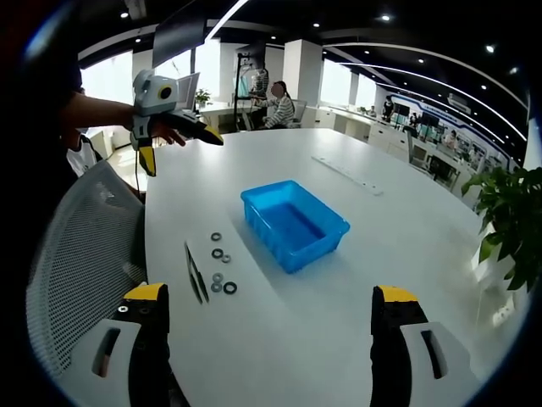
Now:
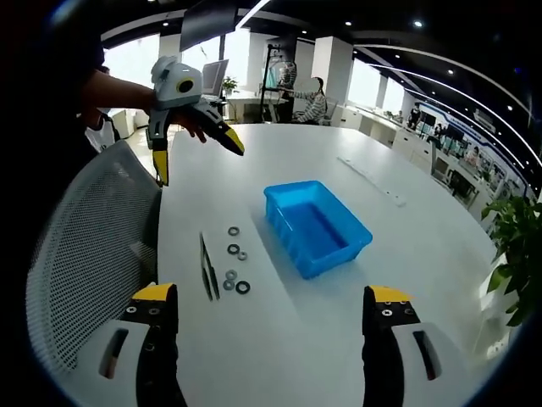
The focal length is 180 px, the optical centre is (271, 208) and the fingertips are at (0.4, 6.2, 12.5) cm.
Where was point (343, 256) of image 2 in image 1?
[323, 247]
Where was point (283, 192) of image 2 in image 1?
[259, 195]
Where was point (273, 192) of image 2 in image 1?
[250, 196]
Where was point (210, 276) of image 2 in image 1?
[198, 280]
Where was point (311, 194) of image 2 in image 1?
[287, 194]
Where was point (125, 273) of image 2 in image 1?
[117, 287]
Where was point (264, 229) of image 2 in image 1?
[245, 231]
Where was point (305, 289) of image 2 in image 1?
[289, 283]
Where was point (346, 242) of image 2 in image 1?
[324, 233]
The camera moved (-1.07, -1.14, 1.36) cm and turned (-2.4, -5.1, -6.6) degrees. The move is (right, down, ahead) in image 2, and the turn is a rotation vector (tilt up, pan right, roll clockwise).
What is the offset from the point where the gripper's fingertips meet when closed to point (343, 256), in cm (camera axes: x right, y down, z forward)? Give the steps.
Same point in image 1: (323, 247)
Lens distortion: small
Without the rotation = (323, 247) rotated by (2.4, 5.1, 6.6) degrees = (336, 247)
Shift in y = 247 - 256 = -9 px, too small to triangulate
Depth by eye ≈ 22.7 cm
Right of the camera ≈ 9.8 cm
Down from the camera ≈ 6.7 cm
Offset = (right, down, depth) - fingertips = (9.8, 6.7, 22.7) - (0.4, 6.2, 12.5) = (9.4, 0.5, 10.2) cm
Between the fingers? no
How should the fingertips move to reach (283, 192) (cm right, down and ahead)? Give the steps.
Same point in image 1: (259, 195)
Lens distortion: small
Without the rotation = (259, 195) rotated by (2.4, 5.1, 6.6) degrees = (277, 187)
Shift in x = 277 - 283 = -6 px, too small to triangulate
Depth by eye ≈ 32.9 cm
Right of the camera ≈ 2.1 cm
Down from the camera ≈ -2.8 cm
Offset = (right, down, depth) - fingertips = (2.1, -2.8, 32.9) - (0.4, 6.2, 12.5) = (1.7, -9.0, 20.4) cm
Between the fingers? no
